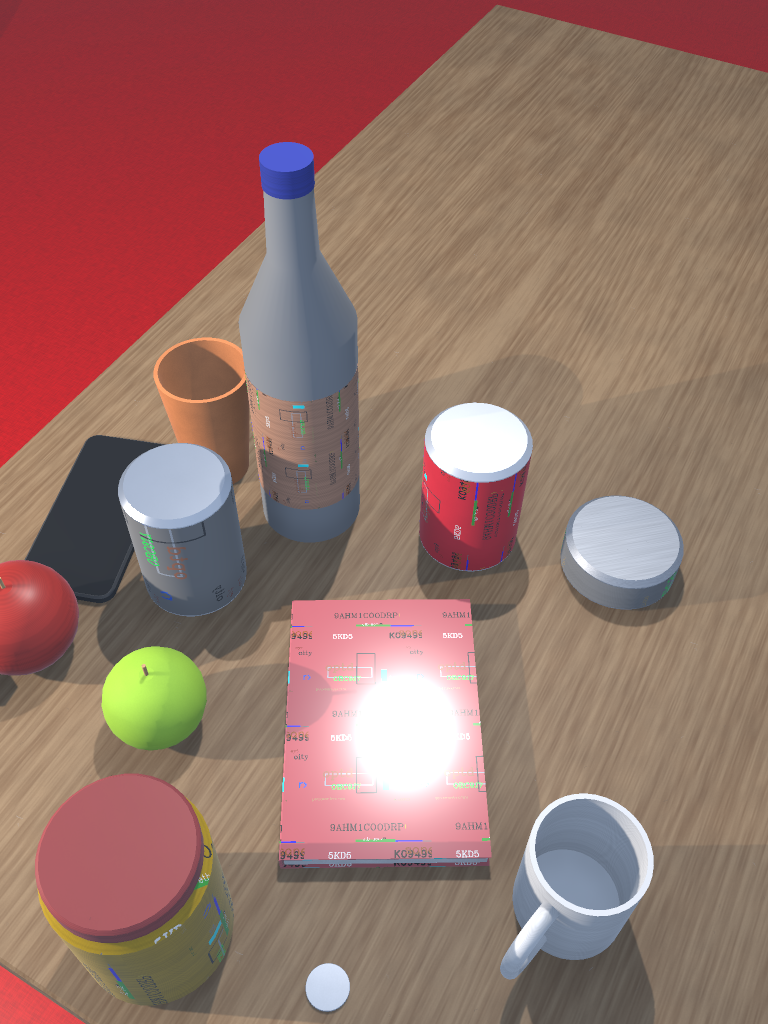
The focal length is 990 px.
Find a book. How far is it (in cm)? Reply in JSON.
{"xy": [383, 737], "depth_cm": 63.8}
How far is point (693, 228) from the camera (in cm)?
101.4
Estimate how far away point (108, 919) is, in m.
0.459
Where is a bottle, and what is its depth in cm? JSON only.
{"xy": [301, 363], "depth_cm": 61.3}
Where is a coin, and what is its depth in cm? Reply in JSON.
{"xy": [327, 987], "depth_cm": 55.5}
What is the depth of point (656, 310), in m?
0.931
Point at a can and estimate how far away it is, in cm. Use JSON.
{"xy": [621, 552], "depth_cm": 70.8}
